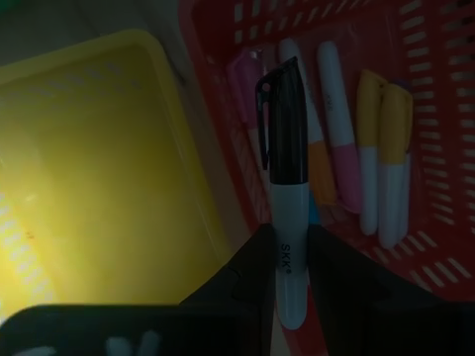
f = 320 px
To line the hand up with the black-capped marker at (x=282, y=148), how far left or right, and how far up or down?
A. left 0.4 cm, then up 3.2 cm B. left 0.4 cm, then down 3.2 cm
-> A.
